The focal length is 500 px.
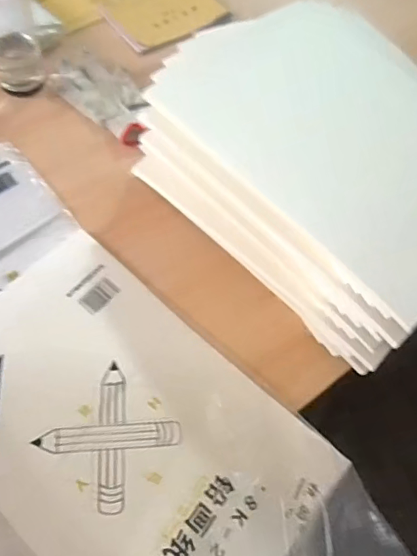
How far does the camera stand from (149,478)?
497mm

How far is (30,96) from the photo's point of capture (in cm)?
71.5

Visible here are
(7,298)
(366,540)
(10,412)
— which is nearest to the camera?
(366,540)

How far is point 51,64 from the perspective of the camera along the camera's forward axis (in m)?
0.725

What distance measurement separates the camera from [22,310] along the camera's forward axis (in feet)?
1.824

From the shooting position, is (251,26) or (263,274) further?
(251,26)

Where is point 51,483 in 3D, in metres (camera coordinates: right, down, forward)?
(-0.153, 0.199, 0.484)

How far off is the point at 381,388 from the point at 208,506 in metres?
1.034

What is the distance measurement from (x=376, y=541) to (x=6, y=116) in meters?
0.676

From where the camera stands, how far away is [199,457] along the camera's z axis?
0.505 metres

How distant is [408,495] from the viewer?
1276 mm

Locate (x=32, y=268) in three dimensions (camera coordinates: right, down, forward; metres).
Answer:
(-0.210, -0.012, 0.590)

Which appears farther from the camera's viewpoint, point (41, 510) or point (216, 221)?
point (216, 221)

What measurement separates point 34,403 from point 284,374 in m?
0.269

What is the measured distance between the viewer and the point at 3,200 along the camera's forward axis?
0.627 m

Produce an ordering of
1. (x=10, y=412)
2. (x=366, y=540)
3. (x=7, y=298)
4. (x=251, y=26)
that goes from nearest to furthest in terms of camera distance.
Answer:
1. (x=366, y=540)
2. (x=10, y=412)
3. (x=7, y=298)
4. (x=251, y=26)

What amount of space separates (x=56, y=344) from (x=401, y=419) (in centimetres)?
112.5

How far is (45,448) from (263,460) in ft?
0.708

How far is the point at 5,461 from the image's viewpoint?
0.486m

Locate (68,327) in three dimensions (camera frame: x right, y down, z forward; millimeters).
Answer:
(-156, 56, 554)

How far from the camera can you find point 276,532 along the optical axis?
451 millimetres

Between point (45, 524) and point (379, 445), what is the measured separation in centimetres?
106.8

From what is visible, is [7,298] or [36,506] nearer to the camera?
[36,506]
